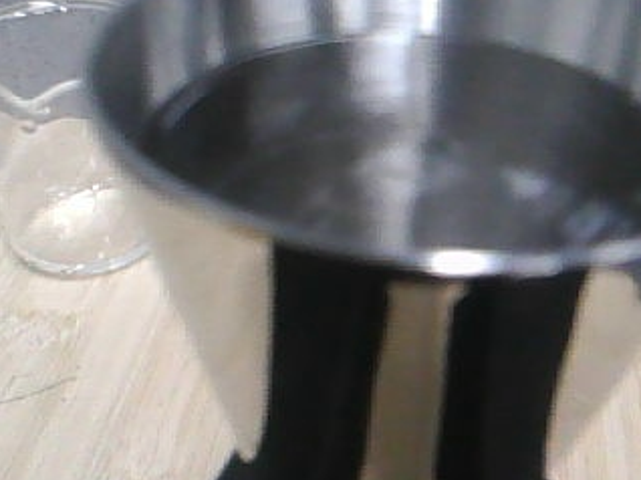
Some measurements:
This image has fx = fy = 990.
pixel (325, 317) camera range: 2.5 inches.
farthest of pixel (551, 279) and pixel (144, 317): Pixel (144, 317).
camera-to-pixel (468, 87) distance: 4.3 inches.
depth at pixel (517, 103): 4.2 inches.
range pixel (325, 317) to pixel (313, 468): 0.7 inches.
sensor-to-pixel (182, 446) distance: 9.0 inches.
